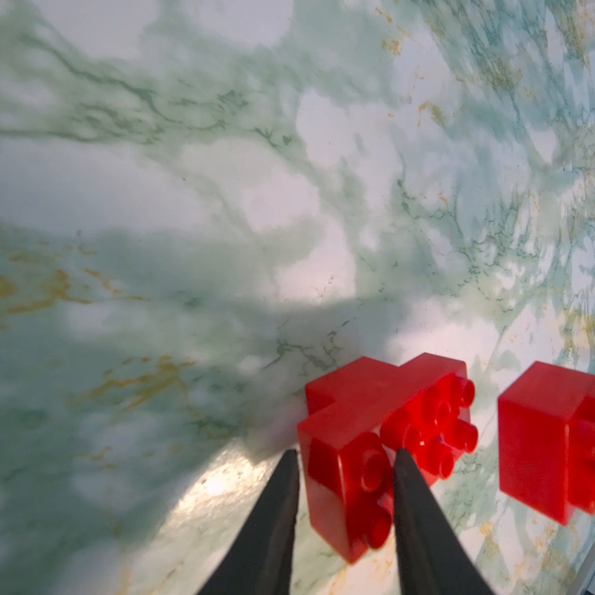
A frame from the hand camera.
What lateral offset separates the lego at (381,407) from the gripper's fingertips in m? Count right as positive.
+0.013
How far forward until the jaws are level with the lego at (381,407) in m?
0.012
